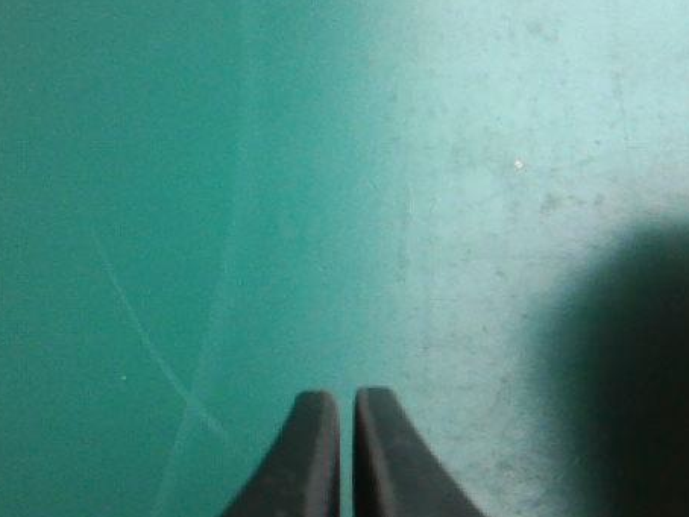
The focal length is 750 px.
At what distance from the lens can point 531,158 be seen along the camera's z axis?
0.30m

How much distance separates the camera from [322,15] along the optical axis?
1.097ft

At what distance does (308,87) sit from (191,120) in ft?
0.17

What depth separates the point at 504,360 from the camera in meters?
0.27

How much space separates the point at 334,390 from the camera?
0.880ft

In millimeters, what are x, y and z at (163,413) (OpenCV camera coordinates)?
(-64, 55, 267)

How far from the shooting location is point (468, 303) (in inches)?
10.99

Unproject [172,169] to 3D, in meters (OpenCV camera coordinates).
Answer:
(-0.070, -0.037, 0.306)

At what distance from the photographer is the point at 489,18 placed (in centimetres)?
33.0

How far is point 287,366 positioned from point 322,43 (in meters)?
0.15

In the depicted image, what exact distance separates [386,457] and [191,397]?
7.36 inches

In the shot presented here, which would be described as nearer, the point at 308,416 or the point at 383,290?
the point at 308,416

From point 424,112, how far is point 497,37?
0.166ft

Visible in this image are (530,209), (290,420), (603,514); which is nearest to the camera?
(290,420)

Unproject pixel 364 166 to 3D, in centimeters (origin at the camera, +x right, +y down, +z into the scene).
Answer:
(0.8, -3.8, 30.4)

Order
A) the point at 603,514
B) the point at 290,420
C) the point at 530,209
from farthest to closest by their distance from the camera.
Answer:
the point at 530,209 → the point at 603,514 → the point at 290,420

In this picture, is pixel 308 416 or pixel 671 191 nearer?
pixel 308 416

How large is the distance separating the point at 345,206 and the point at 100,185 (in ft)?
0.33

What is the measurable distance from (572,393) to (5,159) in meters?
0.24

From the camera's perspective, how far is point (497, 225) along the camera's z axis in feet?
0.96

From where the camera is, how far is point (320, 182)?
0.988 ft

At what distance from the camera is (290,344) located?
0.28 meters

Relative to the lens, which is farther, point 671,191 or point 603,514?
point 671,191
